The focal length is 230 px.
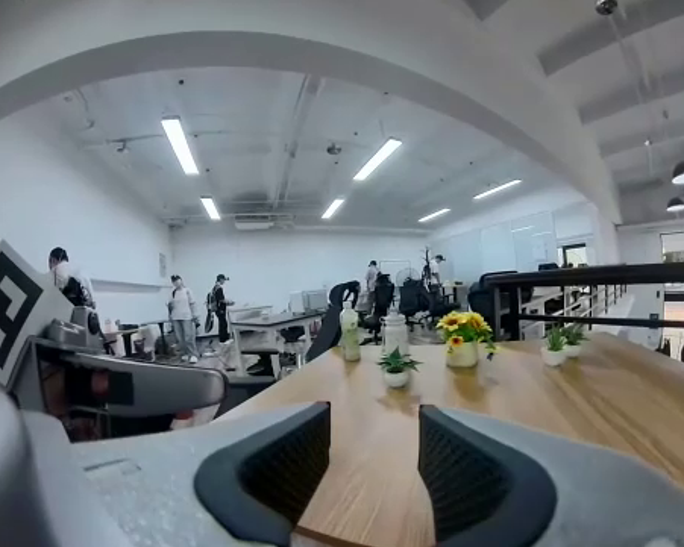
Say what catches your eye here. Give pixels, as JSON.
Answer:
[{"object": "table", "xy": [605, 409]}]

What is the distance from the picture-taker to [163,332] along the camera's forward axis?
13.303 feet

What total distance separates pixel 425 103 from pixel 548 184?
4.809 metres

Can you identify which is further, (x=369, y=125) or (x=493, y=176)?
(x=493, y=176)

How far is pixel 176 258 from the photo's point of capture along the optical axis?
5.287 metres

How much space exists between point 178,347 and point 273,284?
2593mm

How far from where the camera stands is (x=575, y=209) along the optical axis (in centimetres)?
329.2

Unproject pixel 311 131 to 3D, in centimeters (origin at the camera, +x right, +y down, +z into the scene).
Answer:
(-51.2, -222.3, 334.1)

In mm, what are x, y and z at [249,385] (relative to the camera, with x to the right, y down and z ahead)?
(-402, 463, 882)

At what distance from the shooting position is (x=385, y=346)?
70.7 cm

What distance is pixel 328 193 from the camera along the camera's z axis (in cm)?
545.5

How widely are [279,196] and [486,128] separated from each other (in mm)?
4683

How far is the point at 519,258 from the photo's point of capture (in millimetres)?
4149

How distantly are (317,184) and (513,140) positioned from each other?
4124 mm

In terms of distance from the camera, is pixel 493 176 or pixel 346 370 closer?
pixel 346 370

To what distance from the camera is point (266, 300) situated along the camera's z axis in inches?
214.31

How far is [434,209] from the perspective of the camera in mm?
5859

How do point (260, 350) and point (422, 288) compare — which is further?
point (422, 288)
